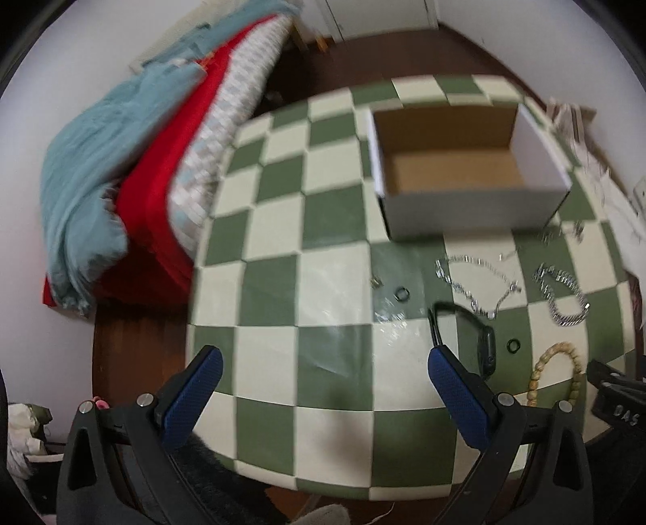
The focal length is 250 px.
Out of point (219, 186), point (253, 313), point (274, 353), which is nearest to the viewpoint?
point (274, 353)

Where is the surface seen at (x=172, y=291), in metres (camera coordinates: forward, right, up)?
(0.570, -0.405, -0.046)

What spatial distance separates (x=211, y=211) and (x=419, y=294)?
1.056ft

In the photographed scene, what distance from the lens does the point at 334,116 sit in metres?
0.335

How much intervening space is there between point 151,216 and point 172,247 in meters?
0.073

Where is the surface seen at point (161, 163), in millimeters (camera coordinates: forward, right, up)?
(404, -348, 235)

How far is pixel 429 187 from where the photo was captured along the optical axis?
0.796 feet

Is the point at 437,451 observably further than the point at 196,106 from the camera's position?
No

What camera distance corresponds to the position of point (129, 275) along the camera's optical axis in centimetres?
51.5

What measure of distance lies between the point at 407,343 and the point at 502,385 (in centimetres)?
10.1

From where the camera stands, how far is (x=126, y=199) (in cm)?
40.3

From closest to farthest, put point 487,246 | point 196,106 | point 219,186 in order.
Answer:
point 487,246, point 219,186, point 196,106

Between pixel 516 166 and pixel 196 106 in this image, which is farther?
pixel 196 106

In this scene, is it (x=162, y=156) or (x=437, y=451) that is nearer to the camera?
(x=437, y=451)

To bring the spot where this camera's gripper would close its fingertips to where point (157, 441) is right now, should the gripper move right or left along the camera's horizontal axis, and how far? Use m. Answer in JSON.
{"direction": "left", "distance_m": 0.046}

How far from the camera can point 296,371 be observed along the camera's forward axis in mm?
228

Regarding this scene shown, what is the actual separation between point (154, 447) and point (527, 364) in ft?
0.842

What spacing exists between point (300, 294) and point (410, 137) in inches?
8.60

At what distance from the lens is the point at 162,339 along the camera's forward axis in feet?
3.056

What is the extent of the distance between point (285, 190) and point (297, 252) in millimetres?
97

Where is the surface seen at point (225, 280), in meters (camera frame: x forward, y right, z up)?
(0.294, -0.125, -0.009)

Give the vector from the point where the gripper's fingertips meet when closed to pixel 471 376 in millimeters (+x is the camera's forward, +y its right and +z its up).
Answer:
(-53, 57, -5)

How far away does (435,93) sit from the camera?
28.9 cm

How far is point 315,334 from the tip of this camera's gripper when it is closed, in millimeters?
107

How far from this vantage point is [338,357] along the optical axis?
0.220m

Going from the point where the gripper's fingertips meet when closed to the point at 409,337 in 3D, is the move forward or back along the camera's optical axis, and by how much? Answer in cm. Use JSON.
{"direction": "forward", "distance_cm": 7.4}

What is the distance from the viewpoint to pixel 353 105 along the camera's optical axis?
0.332 m
